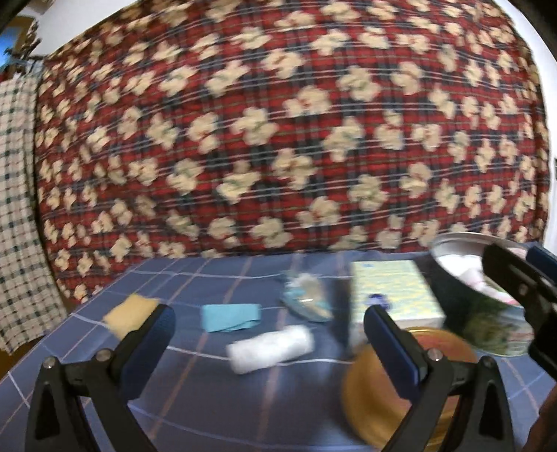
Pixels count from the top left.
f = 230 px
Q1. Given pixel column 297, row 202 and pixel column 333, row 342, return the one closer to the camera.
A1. pixel column 333, row 342

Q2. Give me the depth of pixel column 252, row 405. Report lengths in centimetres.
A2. around 14.8 cm

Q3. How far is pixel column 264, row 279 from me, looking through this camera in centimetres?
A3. around 37.1 cm

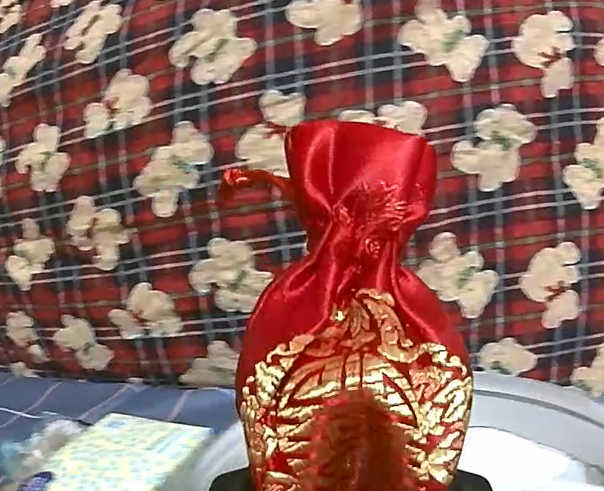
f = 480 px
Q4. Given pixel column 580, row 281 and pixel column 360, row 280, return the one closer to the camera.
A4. pixel column 360, row 280

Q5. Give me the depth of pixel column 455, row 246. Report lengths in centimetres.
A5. around 40.0 cm

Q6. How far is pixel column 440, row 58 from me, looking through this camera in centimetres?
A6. around 37.0 cm

